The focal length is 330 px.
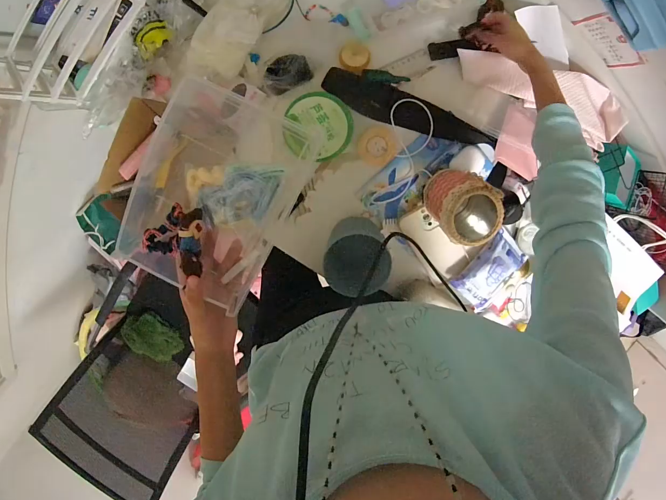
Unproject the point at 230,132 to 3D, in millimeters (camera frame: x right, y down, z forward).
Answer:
(-166, -185, 489)

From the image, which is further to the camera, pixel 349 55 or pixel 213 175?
pixel 349 55

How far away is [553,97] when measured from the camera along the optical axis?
1.023 feet

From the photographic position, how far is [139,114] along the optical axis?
33.6 centimetres

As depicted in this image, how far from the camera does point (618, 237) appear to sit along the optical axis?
17.94 inches

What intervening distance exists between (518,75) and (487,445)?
51.7 cm

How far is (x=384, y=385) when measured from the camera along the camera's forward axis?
0.254 metres

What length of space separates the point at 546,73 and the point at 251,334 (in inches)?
35.60

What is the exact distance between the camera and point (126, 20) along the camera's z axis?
0.350m

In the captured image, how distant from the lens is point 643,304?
0.478 metres

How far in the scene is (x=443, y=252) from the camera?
21.79 inches

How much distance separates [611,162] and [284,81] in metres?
0.552

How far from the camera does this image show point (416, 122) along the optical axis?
47.6 cm

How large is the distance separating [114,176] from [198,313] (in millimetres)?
232

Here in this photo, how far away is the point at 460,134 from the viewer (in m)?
0.472

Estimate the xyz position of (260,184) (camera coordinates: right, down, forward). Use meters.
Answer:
(-0.073, -0.065, 0.320)

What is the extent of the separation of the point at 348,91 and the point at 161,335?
2.965ft

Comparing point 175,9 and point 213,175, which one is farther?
point 175,9

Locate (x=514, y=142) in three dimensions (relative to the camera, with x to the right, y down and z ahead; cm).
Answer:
(28.7, -16.8, 44.9)

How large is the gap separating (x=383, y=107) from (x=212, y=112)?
0.899ft
